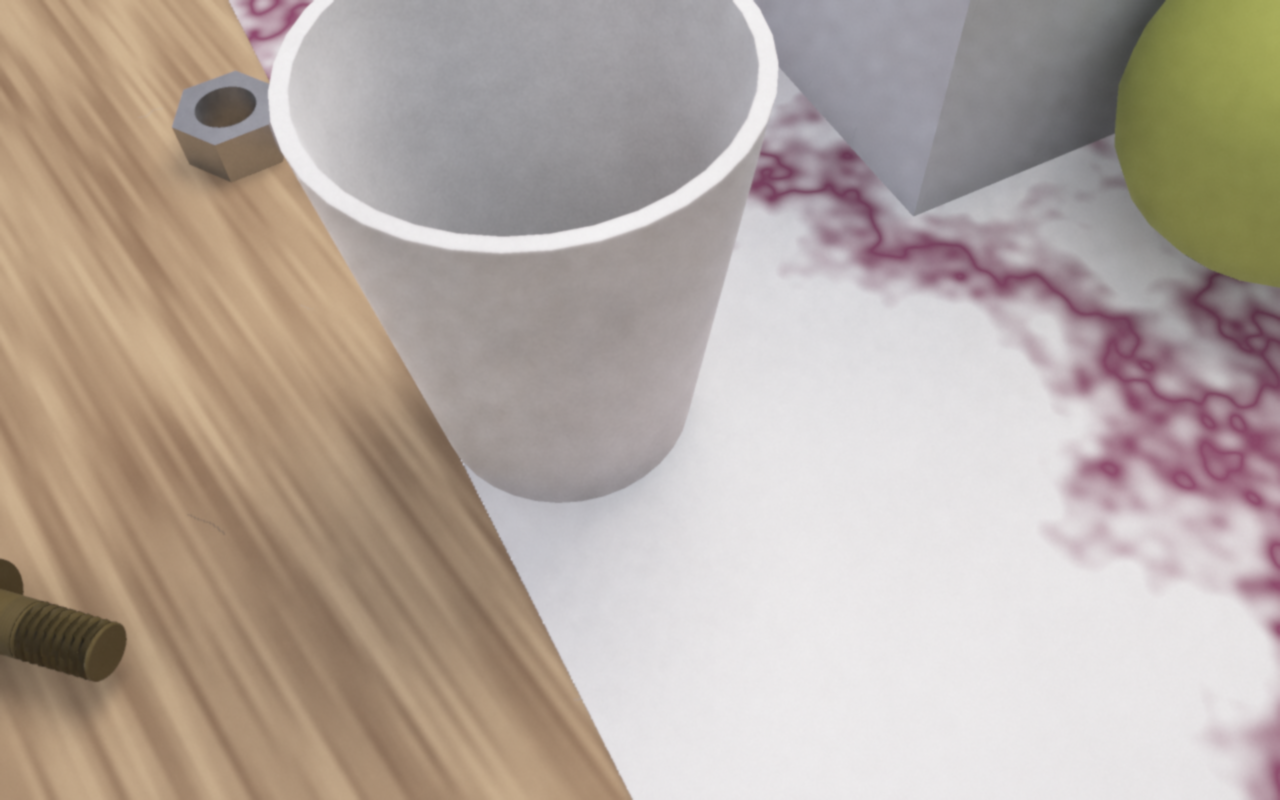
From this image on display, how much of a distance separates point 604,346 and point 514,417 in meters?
0.03

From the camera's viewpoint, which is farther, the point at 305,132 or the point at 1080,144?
the point at 1080,144

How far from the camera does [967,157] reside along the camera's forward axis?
0.28 metres

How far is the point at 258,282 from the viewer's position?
11.06 inches

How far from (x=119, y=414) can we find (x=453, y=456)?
0.08 metres

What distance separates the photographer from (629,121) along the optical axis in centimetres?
22.8

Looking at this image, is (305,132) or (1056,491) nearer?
(305,132)

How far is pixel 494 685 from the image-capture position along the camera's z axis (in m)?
0.22

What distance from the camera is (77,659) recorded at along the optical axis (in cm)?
20.8

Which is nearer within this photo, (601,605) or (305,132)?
(305,132)

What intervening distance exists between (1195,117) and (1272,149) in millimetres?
17

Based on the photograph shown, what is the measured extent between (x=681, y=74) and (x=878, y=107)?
90mm

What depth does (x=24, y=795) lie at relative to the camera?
8.26 inches

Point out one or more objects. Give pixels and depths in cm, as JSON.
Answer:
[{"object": "cup", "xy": [529, 153], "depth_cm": 23.8}]

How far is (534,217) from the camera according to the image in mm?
251

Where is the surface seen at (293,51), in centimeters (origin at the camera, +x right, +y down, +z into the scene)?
(-5.7, -5.7, 18.4)

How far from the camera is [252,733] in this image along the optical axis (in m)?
0.22

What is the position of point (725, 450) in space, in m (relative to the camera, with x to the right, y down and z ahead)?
(0.019, 0.011, 0.249)
